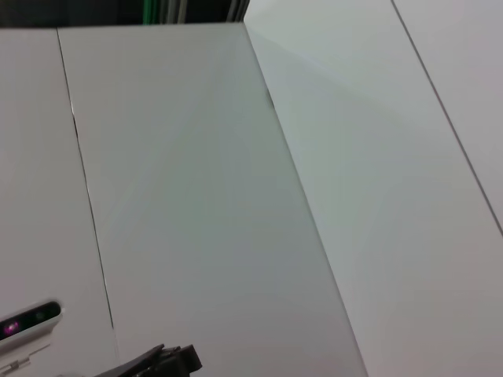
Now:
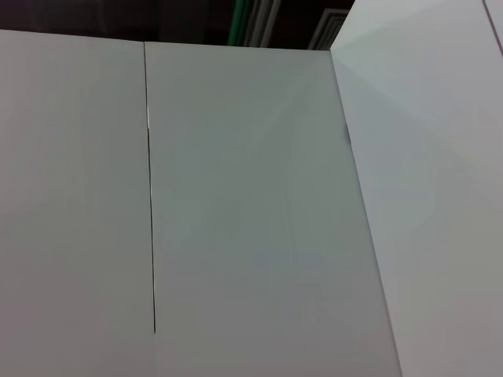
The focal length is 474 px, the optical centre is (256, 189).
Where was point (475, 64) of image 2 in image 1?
[370, 16]
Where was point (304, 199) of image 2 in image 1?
[238, 165]
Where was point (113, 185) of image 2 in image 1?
[47, 174]
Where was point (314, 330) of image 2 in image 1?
[263, 281]
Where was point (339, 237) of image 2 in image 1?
[274, 195]
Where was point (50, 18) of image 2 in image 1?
out of view
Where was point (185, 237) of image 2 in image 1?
[128, 214]
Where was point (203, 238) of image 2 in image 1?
[146, 213]
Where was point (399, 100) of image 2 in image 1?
[311, 59]
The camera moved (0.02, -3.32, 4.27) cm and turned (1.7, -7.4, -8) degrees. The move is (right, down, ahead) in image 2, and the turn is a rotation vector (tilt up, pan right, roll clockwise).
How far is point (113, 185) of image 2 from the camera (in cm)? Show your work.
Match in image 1: (47, 174)
Lens distortion: small
Corrected for the turn = (47, 174) rotated by (-1.7, 7.4, 8) degrees = (119, 165)
Parallax in y = 165 - 185 = -20 px
Pixels from centre = 165 - 189 = -24 px
Depth = (focal length * move down - pixels from centre * move ahead) / parallax = (474 * (-3.32) - (-24) * 4.27) / (-20) = (-1573.68 - (-102.48)) / (-20) = -1471.2 / (-20) = 73.6 cm
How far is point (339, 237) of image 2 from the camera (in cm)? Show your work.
Match in image 1: (274, 195)
Lens distortion: small
Corrected for the turn = (274, 195) rotated by (-1.7, 7.4, 8) degrees = (334, 216)
Parallax in y = 216 - 237 = -21 px
Pixels from centre = 216 - 189 = 27 px
Depth = (focal length * move down - pixels from centre * move ahead) / parallax = (474 * (-3.32) - 27 * 4.27) / (-21) = (-1573.68 - 115.29) / (-21) = -1688.97 / (-21) = 80.4 cm
